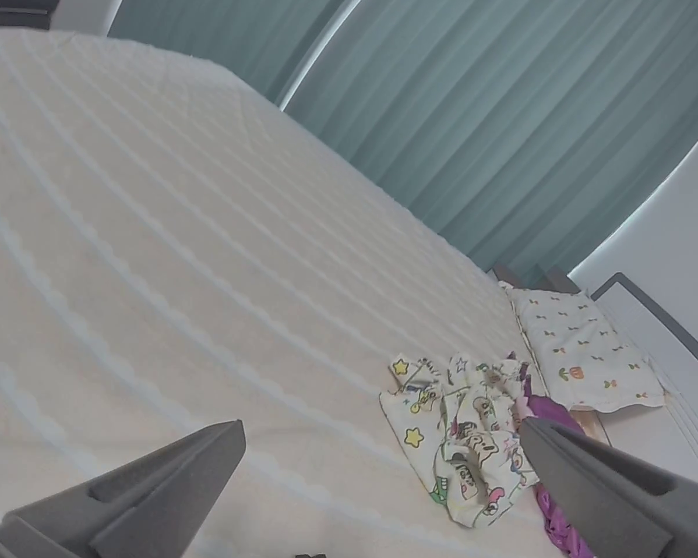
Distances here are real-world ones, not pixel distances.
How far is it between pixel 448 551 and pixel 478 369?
330 millimetres

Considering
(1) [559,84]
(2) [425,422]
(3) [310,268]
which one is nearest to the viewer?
(2) [425,422]

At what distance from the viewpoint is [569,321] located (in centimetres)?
95.9

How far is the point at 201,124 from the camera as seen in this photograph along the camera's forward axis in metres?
0.610

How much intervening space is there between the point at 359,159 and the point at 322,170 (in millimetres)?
670

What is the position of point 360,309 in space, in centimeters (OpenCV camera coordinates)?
(1.9, 4.9, 48.6)

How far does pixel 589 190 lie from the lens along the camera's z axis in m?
1.236

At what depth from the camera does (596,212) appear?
1273 millimetres

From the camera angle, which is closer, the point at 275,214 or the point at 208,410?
the point at 208,410

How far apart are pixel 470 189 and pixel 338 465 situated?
1439 millimetres

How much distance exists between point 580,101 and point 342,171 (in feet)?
3.970

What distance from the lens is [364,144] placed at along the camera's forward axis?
4.718 ft

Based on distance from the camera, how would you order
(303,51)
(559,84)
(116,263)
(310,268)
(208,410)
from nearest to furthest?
1. (208,410)
2. (116,263)
3. (310,268)
4. (559,84)
5. (303,51)

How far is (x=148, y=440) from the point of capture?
0.624 ft

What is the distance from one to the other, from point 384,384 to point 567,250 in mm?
1563

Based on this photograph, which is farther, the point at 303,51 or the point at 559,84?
the point at 303,51

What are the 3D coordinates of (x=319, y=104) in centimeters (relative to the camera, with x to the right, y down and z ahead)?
(-16.1, -87.4, 139.6)

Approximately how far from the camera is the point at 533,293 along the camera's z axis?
3.739 ft

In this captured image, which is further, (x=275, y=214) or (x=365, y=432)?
(x=275, y=214)

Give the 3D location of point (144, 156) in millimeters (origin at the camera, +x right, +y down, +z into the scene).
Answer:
(-326, -191, 412)

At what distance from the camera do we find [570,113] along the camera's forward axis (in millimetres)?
1103

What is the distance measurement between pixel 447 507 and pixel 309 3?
6.118 feet

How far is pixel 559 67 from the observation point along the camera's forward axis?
40.29 inches
